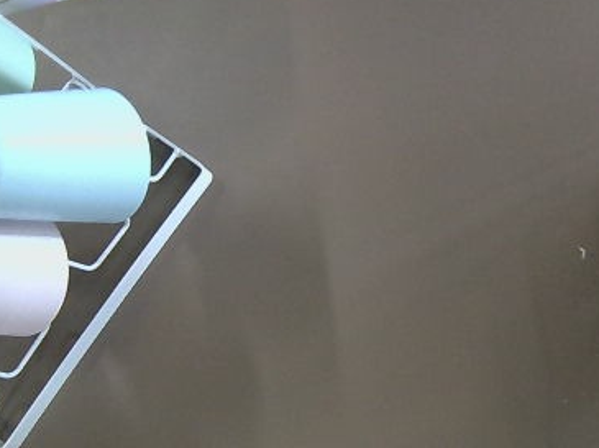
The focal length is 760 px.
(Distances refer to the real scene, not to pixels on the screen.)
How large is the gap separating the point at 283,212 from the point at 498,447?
0.202 meters

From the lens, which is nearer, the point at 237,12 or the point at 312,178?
the point at 312,178

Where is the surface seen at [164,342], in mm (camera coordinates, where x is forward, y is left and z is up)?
(505, 87, -77)

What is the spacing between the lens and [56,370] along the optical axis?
0.521m

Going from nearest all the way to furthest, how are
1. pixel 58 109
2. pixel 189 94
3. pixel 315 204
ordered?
pixel 58 109, pixel 315 204, pixel 189 94

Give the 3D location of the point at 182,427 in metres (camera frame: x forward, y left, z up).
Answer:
(0.483, 0.073, -0.128)

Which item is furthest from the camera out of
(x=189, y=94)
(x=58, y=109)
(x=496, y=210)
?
(x=189, y=94)

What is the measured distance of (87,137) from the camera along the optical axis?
41.0 centimetres

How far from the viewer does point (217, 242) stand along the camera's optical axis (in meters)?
0.515

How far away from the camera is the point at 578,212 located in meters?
0.447

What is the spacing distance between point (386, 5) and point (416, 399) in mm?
266

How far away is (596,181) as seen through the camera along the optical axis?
17.70 inches

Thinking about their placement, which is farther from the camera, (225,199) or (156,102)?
(156,102)

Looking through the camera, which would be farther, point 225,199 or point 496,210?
point 225,199

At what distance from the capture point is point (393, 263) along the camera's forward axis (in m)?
0.473

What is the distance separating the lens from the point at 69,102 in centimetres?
41.5

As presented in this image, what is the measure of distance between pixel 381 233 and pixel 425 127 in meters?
0.076

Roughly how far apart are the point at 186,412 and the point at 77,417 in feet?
0.248

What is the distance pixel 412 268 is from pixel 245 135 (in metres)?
0.151

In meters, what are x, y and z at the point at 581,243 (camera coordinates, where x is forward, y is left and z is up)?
(0.441, -0.168, -0.011)

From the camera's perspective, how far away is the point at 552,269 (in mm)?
442

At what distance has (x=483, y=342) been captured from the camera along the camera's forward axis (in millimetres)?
442

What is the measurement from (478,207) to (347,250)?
87 millimetres
